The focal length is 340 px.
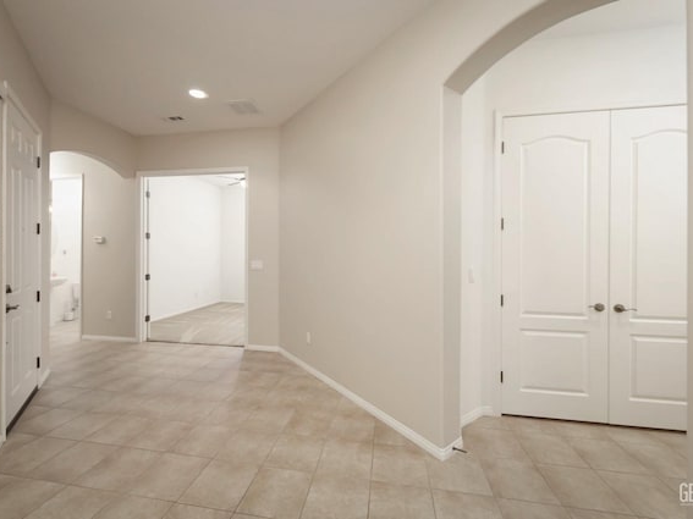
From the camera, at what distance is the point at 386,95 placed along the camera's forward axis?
270 centimetres

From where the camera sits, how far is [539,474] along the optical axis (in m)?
2.10

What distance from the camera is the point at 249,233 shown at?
15.4 ft

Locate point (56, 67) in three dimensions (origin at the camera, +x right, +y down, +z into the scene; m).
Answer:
(-2.67, -1.76, 3.07)

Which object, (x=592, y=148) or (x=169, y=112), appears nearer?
(x=592, y=148)

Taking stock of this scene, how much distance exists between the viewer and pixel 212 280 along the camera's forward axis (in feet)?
28.3

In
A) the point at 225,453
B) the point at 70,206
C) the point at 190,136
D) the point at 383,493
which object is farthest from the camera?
the point at 70,206

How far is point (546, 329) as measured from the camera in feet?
9.25

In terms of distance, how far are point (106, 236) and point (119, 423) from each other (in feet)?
11.1

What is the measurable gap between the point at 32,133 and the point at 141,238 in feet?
6.68

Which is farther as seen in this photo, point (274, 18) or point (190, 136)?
point (190, 136)

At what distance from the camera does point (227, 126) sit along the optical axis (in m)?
4.58

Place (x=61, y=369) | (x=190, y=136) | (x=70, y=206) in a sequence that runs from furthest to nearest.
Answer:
(x=70, y=206), (x=190, y=136), (x=61, y=369)

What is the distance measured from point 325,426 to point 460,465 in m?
0.98

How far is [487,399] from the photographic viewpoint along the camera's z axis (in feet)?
9.43

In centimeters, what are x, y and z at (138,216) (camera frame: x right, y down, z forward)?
(-302, -62, 488)

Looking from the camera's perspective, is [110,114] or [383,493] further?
[110,114]

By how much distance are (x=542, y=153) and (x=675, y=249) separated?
119 centimetres

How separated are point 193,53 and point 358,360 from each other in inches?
119

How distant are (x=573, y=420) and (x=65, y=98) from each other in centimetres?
584

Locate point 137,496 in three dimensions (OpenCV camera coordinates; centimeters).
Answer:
(-113, 128, 181)

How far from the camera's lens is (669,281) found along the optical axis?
8.71ft

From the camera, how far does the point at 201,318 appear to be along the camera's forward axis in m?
6.84
